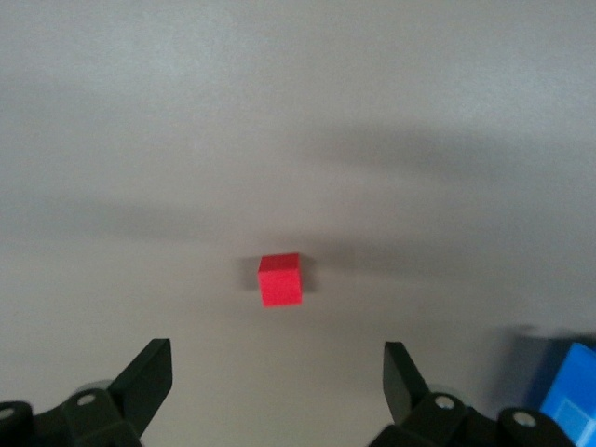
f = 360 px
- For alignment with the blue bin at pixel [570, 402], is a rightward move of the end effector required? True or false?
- True
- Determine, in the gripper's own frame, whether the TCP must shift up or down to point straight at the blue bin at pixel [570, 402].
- Down
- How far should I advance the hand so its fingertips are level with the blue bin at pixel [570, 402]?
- 13.8 centimetres
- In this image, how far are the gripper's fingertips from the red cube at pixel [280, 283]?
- 13.2 centimetres
